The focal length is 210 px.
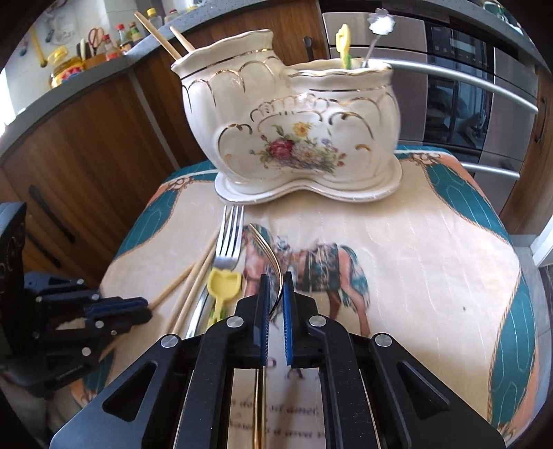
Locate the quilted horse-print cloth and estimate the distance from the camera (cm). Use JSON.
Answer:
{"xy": [431, 276], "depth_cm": 11.9}

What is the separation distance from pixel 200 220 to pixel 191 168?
121 mm

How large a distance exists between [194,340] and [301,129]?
0.138m

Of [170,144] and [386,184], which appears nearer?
[386,184]

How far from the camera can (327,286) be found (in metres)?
0.139

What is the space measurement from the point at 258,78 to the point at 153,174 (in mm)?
509

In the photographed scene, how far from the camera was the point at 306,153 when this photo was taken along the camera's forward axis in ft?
0.485

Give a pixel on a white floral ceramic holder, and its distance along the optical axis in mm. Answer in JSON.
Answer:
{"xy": [286, 124], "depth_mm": 135}

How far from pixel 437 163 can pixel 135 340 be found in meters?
0.360

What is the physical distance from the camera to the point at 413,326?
102 mm

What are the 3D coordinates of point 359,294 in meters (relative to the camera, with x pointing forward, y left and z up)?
(0.128, -0.055, -0.044)

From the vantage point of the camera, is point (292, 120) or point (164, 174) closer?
point (292, 120)

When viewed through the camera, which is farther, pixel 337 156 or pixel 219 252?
pixel 219 252

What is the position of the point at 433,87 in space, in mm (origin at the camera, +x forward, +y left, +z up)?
(882, -1038, 930)

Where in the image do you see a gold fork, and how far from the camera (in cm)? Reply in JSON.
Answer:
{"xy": [273, 258], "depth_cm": 16.3}

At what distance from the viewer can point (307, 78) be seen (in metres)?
0.107

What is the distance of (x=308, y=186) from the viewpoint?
0.179 meters

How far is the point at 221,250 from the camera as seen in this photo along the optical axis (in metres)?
0.181

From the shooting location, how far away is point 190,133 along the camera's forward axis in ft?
1.614

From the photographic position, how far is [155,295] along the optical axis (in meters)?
0.163
